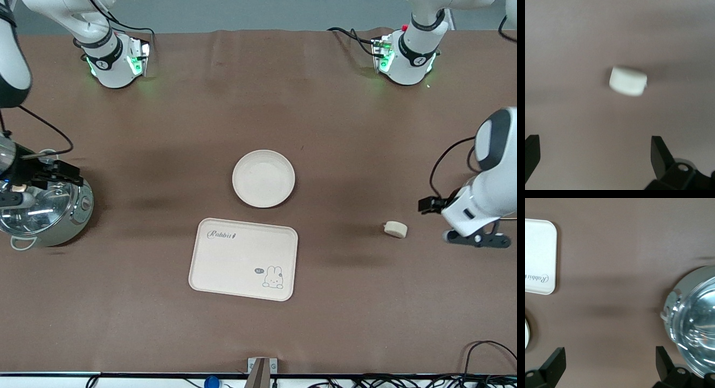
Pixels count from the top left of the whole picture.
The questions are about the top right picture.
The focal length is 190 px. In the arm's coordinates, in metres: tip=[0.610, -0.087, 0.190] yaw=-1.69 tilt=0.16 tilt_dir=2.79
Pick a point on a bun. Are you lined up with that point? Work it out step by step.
Bun: pixel (628, 80)
Spot straight below the gripper: (605, 83)
Error right in the image ≈ 0.041 m
Error up in the image ≈ 0.014 m
Image right, in the arm's axes = (cos(yaw), sin(yaw)) = (cos(-1.69), sin(-1.69)) = (-0.119, -0.993)
Image up, in the arm's axes = (-sin(yaw), cos(yaw)) = (0.993, -0.119)
Move = error right * image right + error up * image up = 0.041 * (-0.119, -0.993) + 0.014 * (0.993, -0.119) = (0.009, -0.042) m
New position = tip + move = (0.610, -0.087) + (0.009, -0.042) = (0.619, -0.129) m
Distance to move = sqrt(0.009^2 + (-0.042)^2) = 0.043 m
Lined up (within 0.02 m)? 0.043 >= 0.02, so no
